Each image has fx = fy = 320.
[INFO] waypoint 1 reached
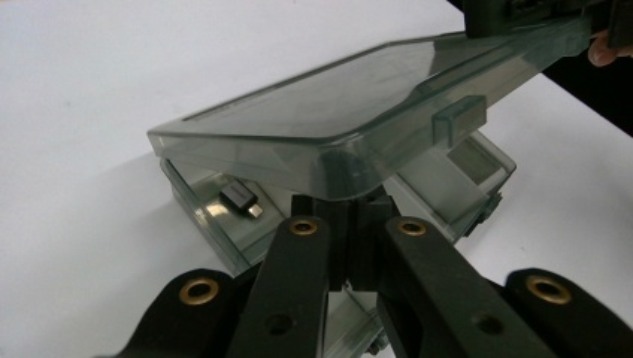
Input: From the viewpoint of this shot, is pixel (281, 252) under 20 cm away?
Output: yep
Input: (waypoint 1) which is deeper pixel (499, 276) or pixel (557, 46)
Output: pixel (499, 276)
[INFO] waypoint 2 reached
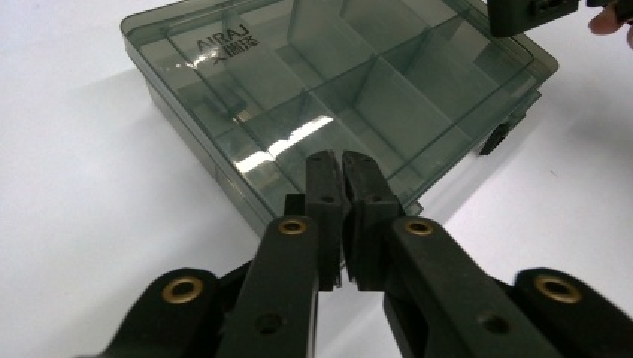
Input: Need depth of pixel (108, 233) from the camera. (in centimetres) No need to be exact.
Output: approximately 14 cm
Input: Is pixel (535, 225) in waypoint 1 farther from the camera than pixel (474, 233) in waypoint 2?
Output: yep
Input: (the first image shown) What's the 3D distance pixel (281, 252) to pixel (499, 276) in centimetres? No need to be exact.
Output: approximately 22 cm
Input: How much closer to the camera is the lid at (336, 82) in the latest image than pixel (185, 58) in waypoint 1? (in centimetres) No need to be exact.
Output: 10 cm
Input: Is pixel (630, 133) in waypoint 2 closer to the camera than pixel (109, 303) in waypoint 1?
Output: nope
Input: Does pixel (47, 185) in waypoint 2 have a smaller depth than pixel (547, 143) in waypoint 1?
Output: yep
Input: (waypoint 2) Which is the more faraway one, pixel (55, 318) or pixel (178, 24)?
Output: pixel (178, 24)
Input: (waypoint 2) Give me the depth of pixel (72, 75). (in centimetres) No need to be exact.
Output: approximately 17 cm
